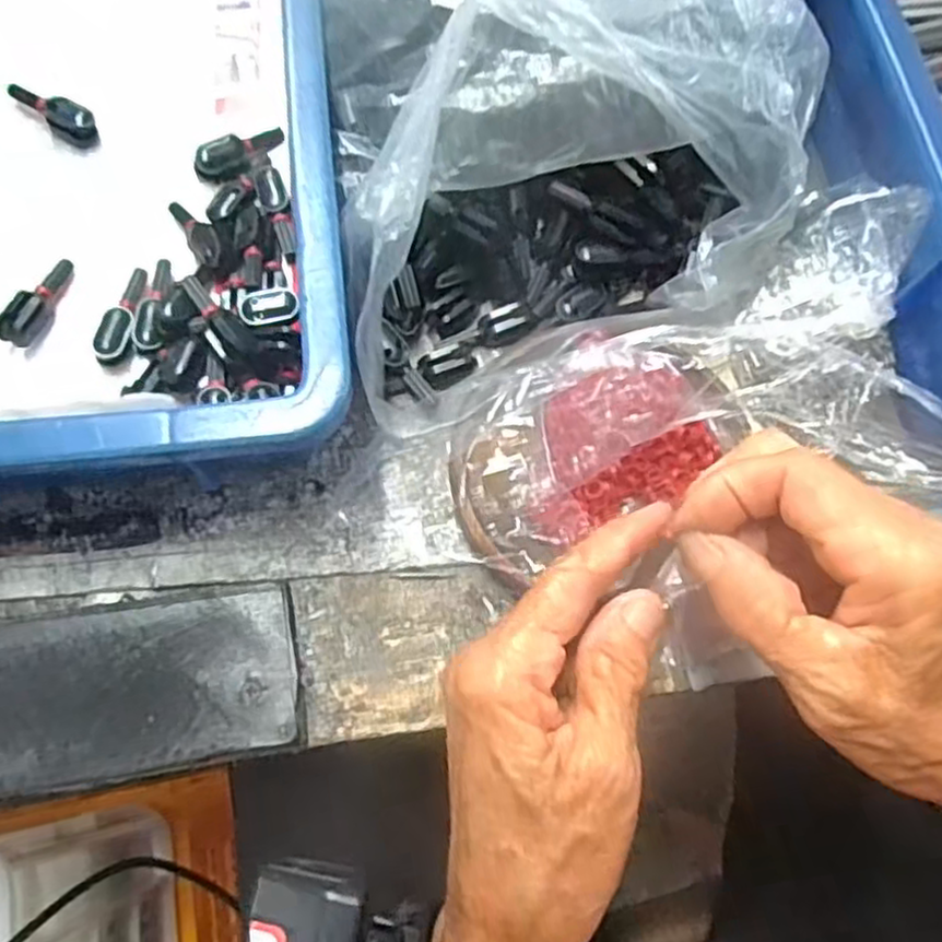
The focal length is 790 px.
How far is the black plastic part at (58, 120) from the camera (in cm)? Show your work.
Edges: (11, 83), (97, 143)
Actual size ≈ 4.6 cm
Apparent size = √((97 - 11)² + (143 - 83)²) = 105 px
Distance from the camera = focal length · actual size / apparent size = 790 · 4.6 / 105 = 34.6 cm
